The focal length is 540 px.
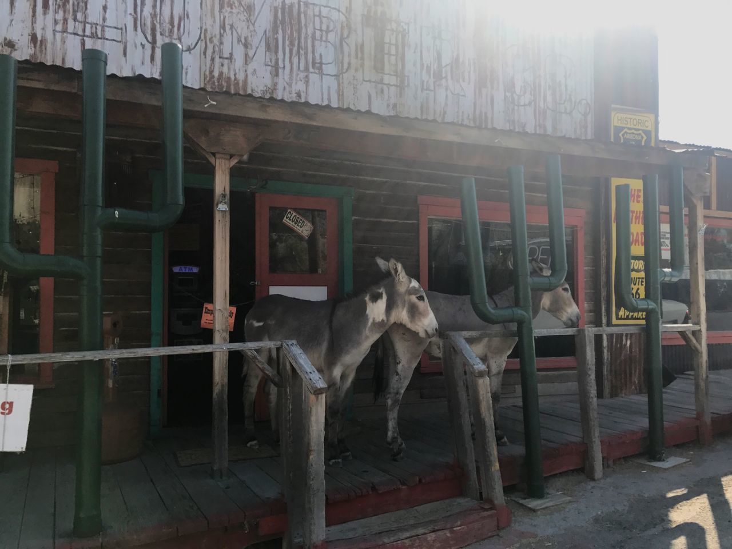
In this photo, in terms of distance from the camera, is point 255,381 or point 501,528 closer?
point 501,528

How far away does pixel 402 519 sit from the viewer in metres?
4.05

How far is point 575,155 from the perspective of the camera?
5695mm

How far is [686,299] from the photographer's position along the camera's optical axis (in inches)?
385

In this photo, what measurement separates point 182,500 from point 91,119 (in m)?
2.57

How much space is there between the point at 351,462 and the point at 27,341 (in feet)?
11.0

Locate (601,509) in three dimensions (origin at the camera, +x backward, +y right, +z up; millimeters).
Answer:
(-4570, 1997, -1992)

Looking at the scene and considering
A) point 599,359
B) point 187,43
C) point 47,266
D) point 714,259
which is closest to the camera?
point 47,266

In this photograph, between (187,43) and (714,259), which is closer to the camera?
(187,43)

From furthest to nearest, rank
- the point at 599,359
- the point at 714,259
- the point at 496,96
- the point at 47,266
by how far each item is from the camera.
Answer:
the point at 714,259 → the point at 599,359 → the point at 496,96 → the point at 47,266

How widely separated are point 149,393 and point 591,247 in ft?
21.0

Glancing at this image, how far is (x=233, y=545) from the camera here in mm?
3572

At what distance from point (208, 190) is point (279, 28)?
74.3 inches

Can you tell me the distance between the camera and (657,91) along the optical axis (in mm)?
8656

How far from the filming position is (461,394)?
14.9ft

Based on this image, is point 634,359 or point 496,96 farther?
point 634,359

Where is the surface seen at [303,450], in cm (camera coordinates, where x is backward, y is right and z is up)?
(-340, -39, -111)

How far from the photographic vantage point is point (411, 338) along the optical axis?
528 centimetres

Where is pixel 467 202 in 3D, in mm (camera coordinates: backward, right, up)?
(-4652, 875, 618)

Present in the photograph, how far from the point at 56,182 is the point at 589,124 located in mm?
6052

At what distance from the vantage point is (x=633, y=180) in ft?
27.1

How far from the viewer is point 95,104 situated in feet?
10.3

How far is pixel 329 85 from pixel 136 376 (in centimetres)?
358
